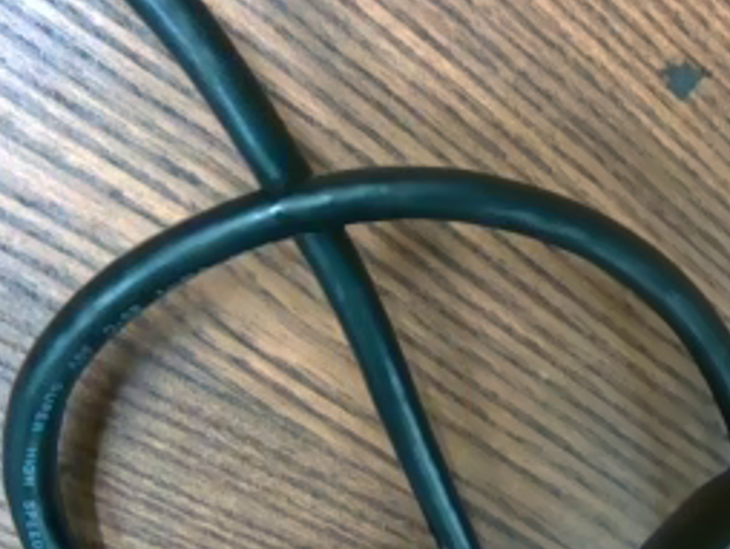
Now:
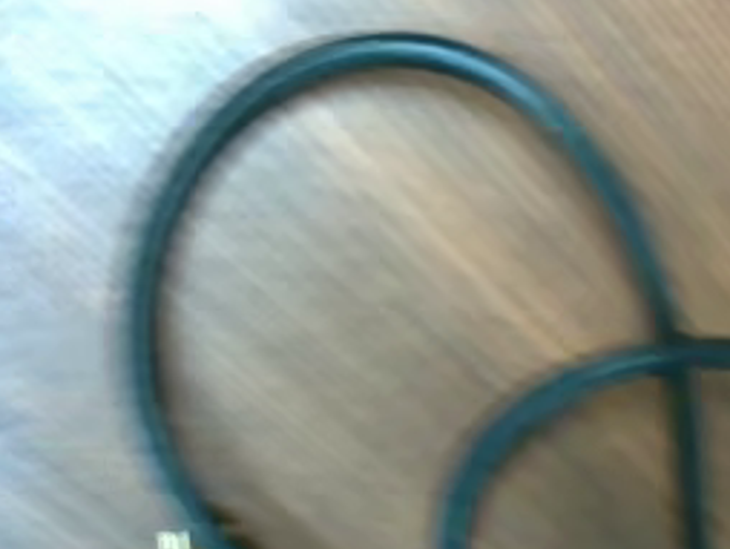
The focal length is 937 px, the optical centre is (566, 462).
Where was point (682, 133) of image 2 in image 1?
out of view
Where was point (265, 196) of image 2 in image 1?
out of view
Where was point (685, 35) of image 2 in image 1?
out of view
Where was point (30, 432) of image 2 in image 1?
out of view
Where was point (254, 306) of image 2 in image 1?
out of view
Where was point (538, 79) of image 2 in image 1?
out of view
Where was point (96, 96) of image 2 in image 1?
out of view
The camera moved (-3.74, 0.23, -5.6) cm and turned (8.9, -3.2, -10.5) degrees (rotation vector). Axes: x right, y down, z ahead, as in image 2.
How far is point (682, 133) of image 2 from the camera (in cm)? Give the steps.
Same point in image 1: out of view, so can't triangulate
Depth by eye ≈ 16.7 cm
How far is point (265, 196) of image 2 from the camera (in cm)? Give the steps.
Same point in image 1: out of view, so can't triangulate
Depth by eye ≈ 15.7 cm
